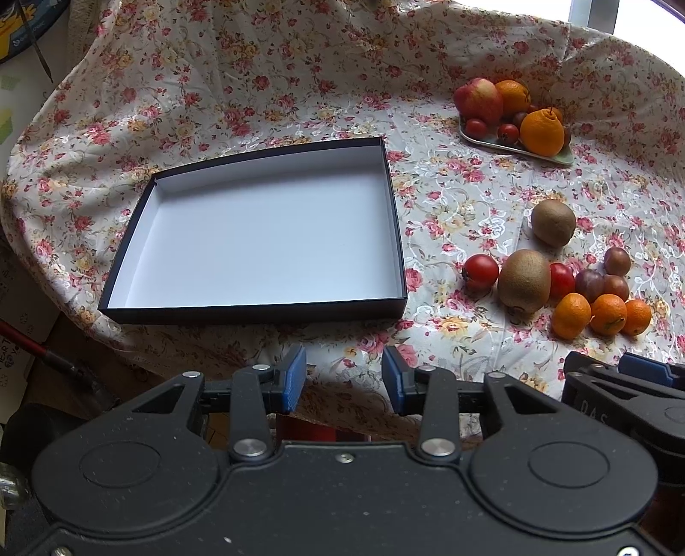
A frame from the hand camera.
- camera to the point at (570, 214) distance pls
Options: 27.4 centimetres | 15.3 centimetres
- 27.4 centimetres
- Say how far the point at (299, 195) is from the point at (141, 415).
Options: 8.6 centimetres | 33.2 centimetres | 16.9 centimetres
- 33.2 centimetres
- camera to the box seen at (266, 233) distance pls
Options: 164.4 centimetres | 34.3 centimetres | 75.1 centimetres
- 34.3 centimetres
